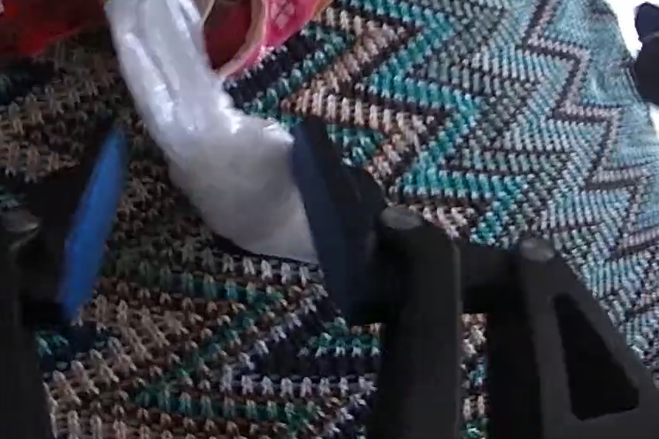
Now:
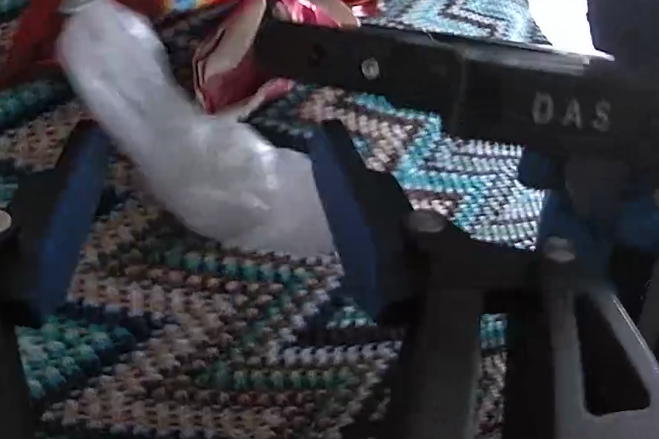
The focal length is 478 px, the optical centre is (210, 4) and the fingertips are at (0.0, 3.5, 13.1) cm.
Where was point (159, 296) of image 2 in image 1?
[103, 307]
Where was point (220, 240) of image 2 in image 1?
[184, 248]
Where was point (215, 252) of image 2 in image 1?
[173, 263]
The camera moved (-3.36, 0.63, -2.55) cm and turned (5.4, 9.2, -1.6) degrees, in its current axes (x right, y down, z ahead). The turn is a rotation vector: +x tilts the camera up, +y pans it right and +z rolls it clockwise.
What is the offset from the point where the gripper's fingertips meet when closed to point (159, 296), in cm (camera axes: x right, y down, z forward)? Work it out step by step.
Match in image 1: (103, 307)
Lens distortion: too large to triangulate
Estimated depth ≈ 12.1 cm
Right of the camera ≈ -1.5 cm
Down from the camera ≈ 8.6 cm
Offset = (right, down, depth) − fingertips = (-1.5, 8.6, 12.1) − (0.0, 3.5, 13.1) = (-1.5, 5.1, -1.0) cm
Between the fingers? no
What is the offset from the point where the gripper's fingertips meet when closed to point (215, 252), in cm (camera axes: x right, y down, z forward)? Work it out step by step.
Match in image 1: (173, 263)
Lens distortion: noticeable, but triangulation still works here
With the camera's turn undone = (173, 263) rotated by (-5.4, -9.2, 1.6) degrees = (81, 331)
Shift in x = 81 − 215 = -134 px
Pixels from centre = 81 − 210 = -129 px
Depth = (focal length × move right − pixels from centre × move ahead) / shift = (478 × (-3.36) − (-129) × (-2.55)) / (-134) = (-1606.08 − 328.95) / (-134) = -1935.03 / (-134) = 14.4 cm
Right of the camera ≈ 0.2 cm
Down from the camera ≈ 8.2 cm
Offset = (right, down, depth) − fingertips = (0.2, 8.2, 14.4) − (0.0, 3.5, 13.1) = (0.2, 4.7, 1.3) cm
Between the fingers? no
